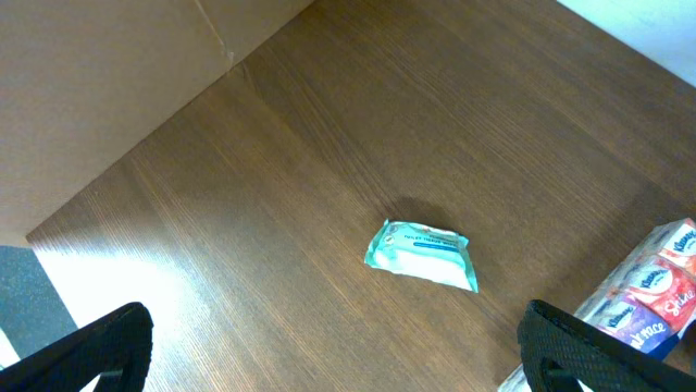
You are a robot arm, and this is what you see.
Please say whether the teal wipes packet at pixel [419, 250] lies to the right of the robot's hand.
Yes.
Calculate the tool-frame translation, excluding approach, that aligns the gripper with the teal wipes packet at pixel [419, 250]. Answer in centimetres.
Right: 7.7 centimetres, then down: 15.2 centimetres.
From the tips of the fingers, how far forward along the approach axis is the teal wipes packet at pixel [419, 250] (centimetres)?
25.2 centimetres.
